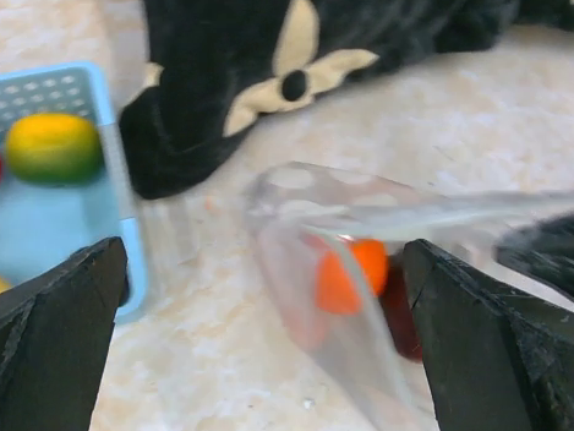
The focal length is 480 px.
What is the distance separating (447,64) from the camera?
1.735 feet

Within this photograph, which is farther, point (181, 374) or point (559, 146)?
point (559, 146)

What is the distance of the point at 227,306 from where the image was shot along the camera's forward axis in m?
0.402

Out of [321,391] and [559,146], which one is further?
[559,146]

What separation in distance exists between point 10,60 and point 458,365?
0.504 meters

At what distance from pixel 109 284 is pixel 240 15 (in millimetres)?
263

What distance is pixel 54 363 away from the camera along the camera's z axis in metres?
0.101

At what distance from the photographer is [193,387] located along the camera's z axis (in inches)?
14.81

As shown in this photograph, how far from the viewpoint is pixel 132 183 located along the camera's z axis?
38.7 cm

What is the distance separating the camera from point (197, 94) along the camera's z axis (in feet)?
1.175

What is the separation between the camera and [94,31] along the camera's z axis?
1.577 ft

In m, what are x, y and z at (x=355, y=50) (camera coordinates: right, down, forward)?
(0.061, -0.147, 0.423)

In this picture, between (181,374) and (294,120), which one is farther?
(294,120)

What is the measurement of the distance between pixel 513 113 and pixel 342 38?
233mm

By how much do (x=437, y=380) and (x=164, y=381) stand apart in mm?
295

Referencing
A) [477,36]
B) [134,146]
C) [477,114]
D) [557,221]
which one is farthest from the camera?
[477,114]

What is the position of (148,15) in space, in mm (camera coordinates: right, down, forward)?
(-114, -165, 380)

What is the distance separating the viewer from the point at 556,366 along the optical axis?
7.5 cm

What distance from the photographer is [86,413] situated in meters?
0.119

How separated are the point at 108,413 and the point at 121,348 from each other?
0.156 ft

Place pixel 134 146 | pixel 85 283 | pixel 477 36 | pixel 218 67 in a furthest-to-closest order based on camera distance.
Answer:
1. pixel 477 36
2. pixel 134 146
3. pixel 218 67
4. pixel 85 283

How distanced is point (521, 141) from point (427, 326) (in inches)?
17.31

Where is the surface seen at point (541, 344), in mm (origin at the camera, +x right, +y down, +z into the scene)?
(41, 21, 79)
